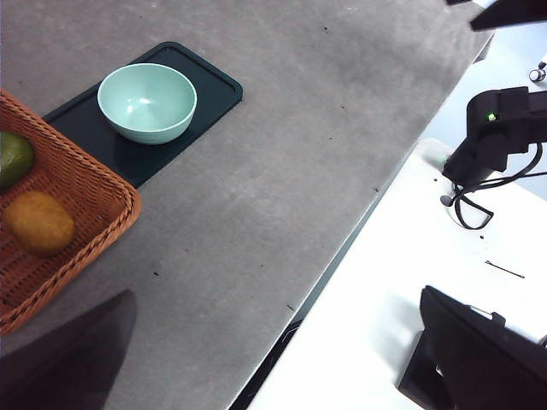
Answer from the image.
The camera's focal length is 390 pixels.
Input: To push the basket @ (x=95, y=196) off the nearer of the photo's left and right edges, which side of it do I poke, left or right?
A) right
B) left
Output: A)
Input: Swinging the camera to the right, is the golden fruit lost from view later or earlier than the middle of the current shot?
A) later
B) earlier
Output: B)
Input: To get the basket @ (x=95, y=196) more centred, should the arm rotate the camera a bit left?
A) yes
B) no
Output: A)
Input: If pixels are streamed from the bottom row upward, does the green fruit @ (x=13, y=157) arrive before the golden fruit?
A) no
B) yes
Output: A)
